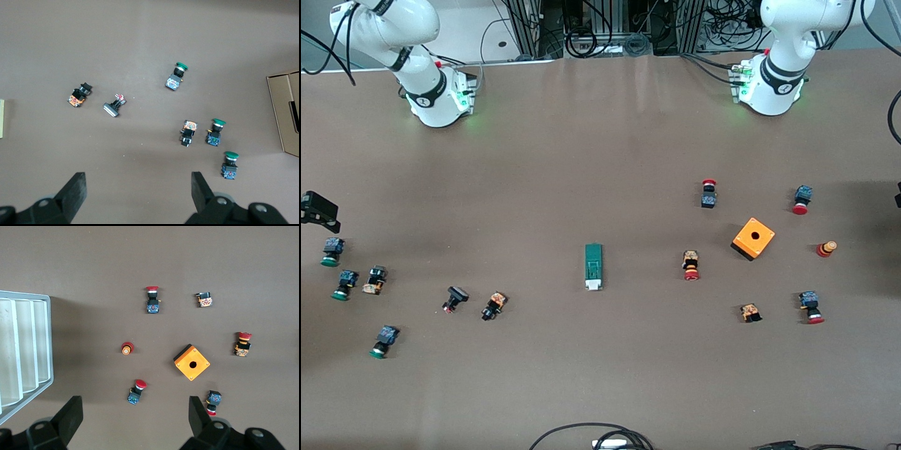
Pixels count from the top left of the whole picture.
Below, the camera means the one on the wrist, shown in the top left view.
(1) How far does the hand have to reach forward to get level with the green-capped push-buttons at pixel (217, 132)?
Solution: ~14.5in
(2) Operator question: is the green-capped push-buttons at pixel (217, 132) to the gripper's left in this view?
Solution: no
